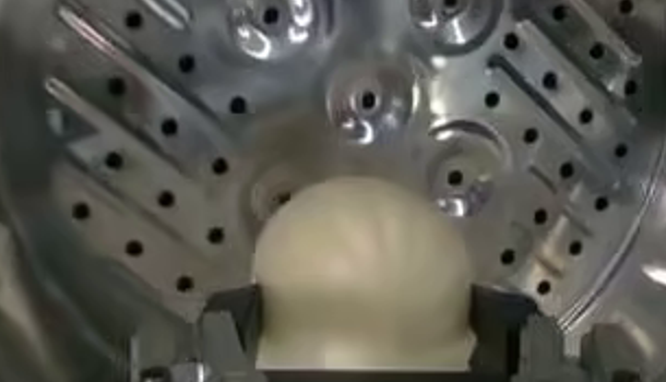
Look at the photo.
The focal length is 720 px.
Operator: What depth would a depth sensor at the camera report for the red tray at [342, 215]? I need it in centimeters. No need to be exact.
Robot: I can't tell, because I don't see any red tray.
Operator: Please estimate how far the surface at [389, 359] lies from the surface at [571, 234]. I need it in centimeters. No need to be exact.
Robot: Approx. 13cm.
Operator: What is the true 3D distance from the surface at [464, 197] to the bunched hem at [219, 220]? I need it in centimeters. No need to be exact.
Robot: There isn't a bunched hem in this view.
Operator: What's the z-distance of the perforated tray at [348, 60] from the camera? I need it in centimeters. No need to be exact.
Robot: Approx. 27cm.
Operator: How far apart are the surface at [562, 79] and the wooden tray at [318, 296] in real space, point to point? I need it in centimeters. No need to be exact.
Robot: I can't see the wooden tray here.
